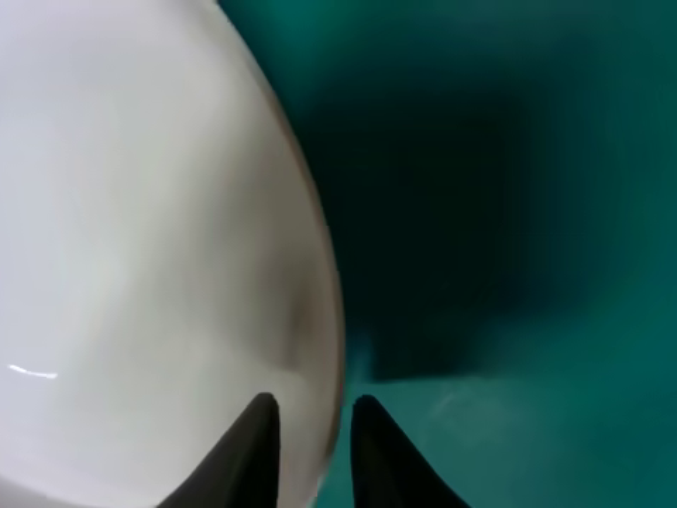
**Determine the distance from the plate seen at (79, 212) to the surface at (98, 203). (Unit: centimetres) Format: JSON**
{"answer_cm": 0.6}

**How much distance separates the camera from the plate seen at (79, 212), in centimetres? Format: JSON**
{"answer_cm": 10.2}

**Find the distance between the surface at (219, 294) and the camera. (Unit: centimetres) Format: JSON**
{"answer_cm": 10.1}

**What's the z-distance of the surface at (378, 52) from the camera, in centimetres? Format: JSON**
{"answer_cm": 8.8}

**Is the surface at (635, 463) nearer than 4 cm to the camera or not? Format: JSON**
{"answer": false}

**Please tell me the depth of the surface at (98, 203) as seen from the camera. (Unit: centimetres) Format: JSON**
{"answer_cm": 10.0}

